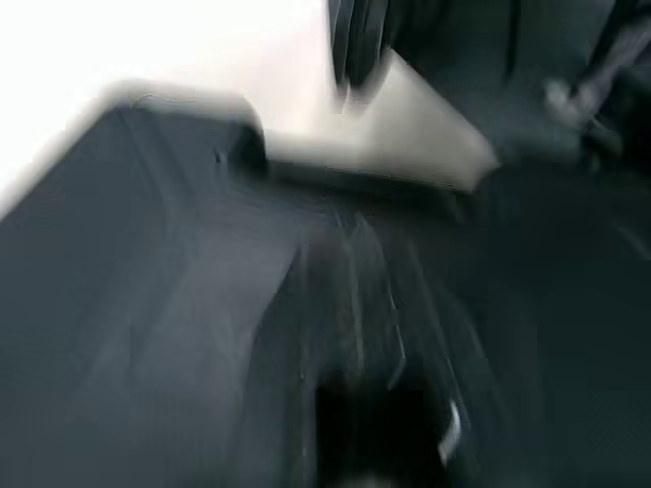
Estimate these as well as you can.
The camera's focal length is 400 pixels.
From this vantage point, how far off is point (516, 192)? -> Seen from the camera, point (516, 192) lies at a depth of 16.2 cm.
